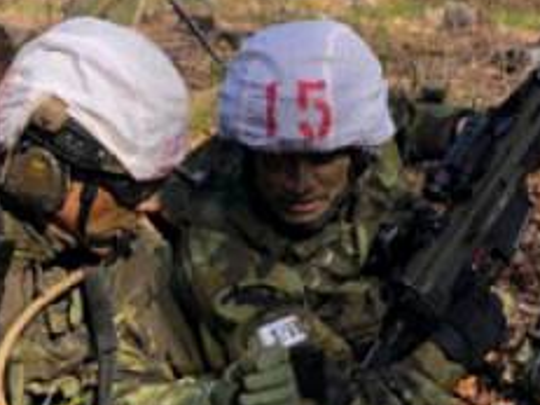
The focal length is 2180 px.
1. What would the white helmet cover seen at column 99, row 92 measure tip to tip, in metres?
0.266 m.
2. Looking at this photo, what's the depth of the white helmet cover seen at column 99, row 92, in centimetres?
307.0 cm.
